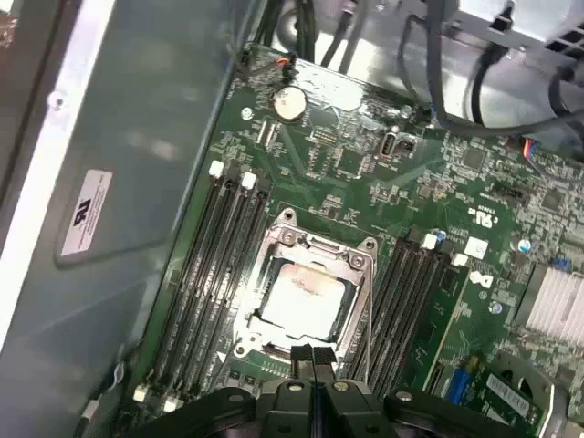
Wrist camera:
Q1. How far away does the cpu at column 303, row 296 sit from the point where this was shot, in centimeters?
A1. Around 23 cm.

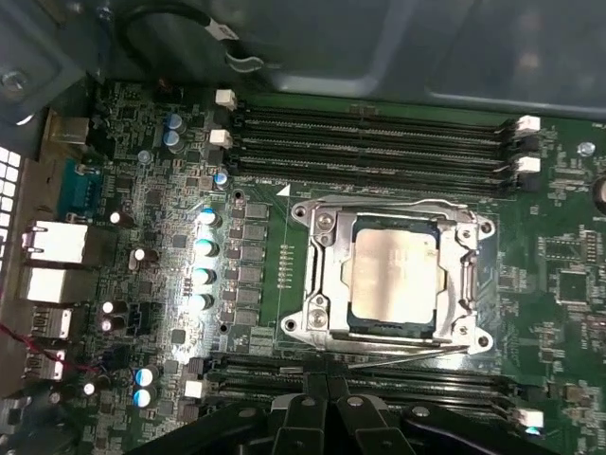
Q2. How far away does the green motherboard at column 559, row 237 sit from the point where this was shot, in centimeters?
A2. Around 19 cm.

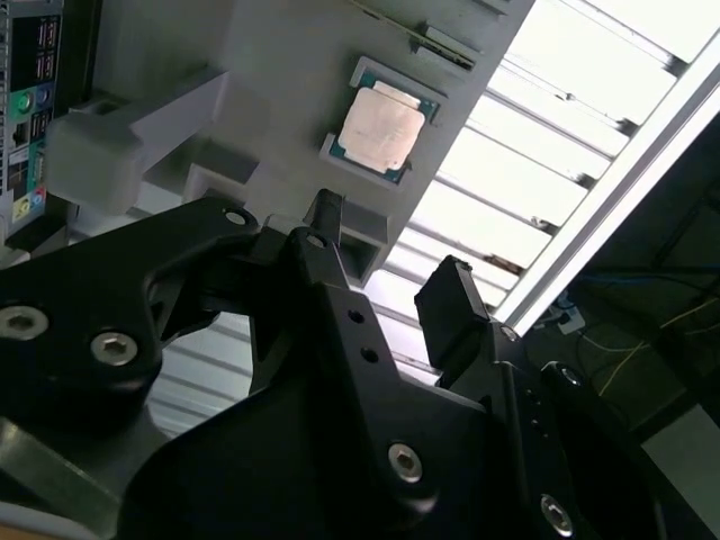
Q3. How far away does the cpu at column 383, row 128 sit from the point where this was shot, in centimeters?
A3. Around 26 cm.

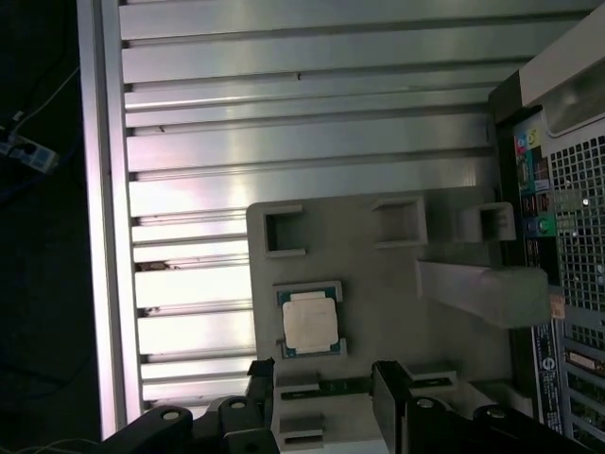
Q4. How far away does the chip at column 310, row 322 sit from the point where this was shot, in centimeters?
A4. Around 30 cm.

